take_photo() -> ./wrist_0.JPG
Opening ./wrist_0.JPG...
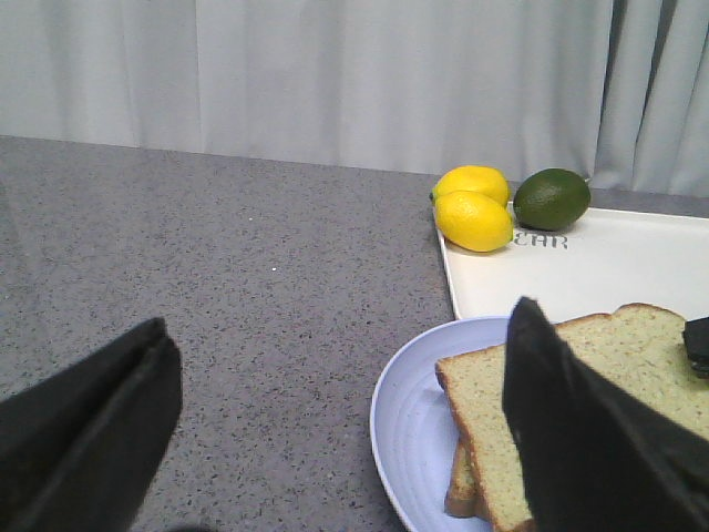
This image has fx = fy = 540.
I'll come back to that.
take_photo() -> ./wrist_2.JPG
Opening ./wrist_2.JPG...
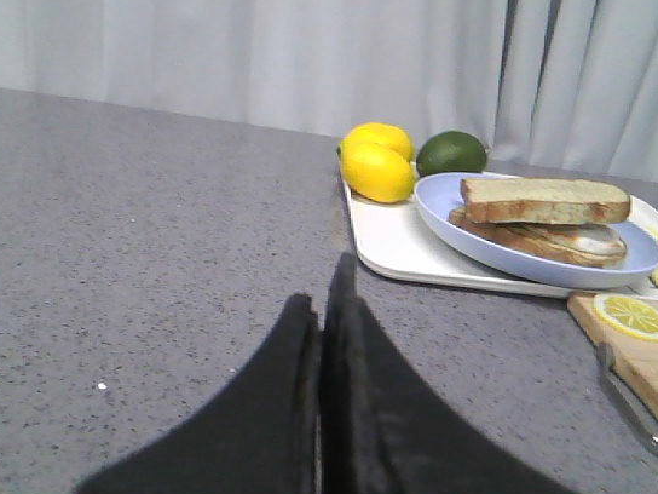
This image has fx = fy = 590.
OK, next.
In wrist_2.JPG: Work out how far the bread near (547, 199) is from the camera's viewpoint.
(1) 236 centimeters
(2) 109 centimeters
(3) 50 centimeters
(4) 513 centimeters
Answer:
3
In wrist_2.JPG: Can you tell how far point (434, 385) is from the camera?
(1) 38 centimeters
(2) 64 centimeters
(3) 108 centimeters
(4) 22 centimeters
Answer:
1
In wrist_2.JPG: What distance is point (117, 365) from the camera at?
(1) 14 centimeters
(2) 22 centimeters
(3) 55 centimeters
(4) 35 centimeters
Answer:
4
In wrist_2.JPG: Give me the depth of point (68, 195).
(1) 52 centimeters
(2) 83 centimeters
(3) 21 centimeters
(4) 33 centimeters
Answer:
1
